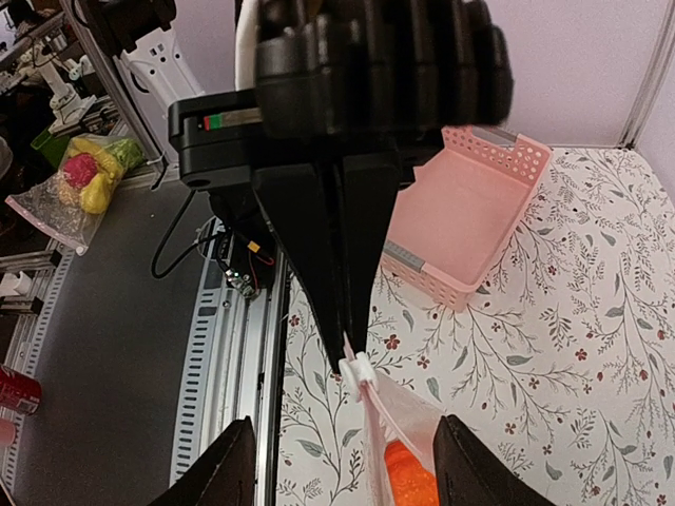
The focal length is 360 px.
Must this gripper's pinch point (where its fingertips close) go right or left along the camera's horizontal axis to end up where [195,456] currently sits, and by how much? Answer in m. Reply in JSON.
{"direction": "left", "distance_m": 0.177}

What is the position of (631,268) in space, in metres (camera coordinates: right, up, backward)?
(0.447, -0.027, -0.423)

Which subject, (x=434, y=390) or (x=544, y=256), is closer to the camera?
(x=434, y=390)

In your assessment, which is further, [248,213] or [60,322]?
[60,322]

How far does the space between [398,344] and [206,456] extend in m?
0.374

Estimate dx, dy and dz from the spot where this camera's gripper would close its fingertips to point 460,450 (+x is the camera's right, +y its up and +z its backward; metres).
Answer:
(0.027, 0.006, 0.022)

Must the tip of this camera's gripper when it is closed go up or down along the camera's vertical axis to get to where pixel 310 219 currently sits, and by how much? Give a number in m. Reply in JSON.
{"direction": "up", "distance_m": 0.062}

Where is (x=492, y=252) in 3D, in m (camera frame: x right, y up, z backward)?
(0.213, -0.002, -0.471)

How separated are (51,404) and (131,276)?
26.7 centimetres

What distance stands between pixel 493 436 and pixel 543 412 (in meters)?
0.069

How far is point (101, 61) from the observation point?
468 millimetres

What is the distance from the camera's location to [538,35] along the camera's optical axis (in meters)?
0.463

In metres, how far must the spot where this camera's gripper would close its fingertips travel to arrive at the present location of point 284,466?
0.331

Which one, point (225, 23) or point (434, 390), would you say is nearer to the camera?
point (434, 390)

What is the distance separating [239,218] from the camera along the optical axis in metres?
0.475

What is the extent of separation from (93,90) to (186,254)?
964mm

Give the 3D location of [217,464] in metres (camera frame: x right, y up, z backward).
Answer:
(-0.027, -0.048, -0.068)

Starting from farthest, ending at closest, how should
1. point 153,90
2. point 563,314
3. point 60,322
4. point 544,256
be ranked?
point 60,322 → point 544,256 → point 563,314 → point 153,90

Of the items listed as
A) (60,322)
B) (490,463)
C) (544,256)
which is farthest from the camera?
(60,322)

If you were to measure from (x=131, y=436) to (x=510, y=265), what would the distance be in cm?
57.5

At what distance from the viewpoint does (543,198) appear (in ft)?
1.705

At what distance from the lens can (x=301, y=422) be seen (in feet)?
1.259

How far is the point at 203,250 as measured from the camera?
1.804 feet

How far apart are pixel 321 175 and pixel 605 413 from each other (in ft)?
1.483

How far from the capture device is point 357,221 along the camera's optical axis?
11.5 cm

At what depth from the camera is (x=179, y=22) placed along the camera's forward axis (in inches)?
18.22

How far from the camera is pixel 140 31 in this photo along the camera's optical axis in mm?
296
